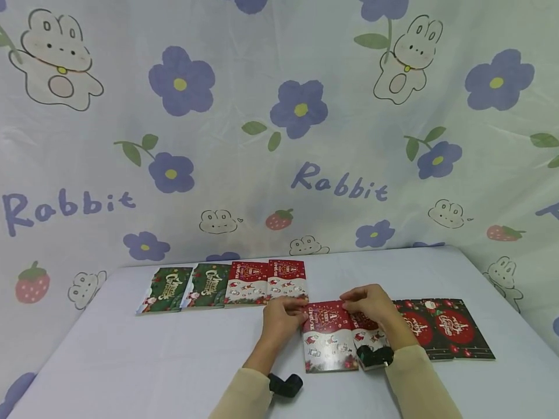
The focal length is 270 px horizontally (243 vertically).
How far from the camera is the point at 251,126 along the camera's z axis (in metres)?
0.552

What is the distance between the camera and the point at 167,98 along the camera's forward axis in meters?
0.519

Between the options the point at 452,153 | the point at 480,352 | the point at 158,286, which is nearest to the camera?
the point at 480,352

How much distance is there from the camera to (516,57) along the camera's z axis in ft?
1.503

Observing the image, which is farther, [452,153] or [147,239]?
[147,239]

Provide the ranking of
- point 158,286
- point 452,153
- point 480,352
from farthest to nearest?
point 158,286
point 452,153
point 480,352

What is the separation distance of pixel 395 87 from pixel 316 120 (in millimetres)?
169

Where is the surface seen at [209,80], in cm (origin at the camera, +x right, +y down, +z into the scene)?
(-12.2, -25.3, 49.3)

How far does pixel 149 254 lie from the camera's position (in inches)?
30.95

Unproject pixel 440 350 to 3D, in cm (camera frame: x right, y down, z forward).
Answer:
(31.9, 31.0, 51.0)

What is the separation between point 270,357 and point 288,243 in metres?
0.348

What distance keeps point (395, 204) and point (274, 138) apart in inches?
14.92

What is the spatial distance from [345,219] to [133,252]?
585 mm

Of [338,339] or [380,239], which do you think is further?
[380,239]

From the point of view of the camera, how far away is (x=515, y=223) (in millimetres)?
579

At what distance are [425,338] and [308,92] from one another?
0.596 m

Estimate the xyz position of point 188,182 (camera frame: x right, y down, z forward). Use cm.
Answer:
(-20.3, -6.7, 63.3)

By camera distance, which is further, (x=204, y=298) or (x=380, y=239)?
(x=380, y=239)

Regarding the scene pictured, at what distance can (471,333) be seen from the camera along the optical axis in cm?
53.8

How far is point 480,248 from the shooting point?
27.36 inches

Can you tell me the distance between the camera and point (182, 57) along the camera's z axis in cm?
47.6

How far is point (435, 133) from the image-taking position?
1.923 feet

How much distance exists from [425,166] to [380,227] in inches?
8.51
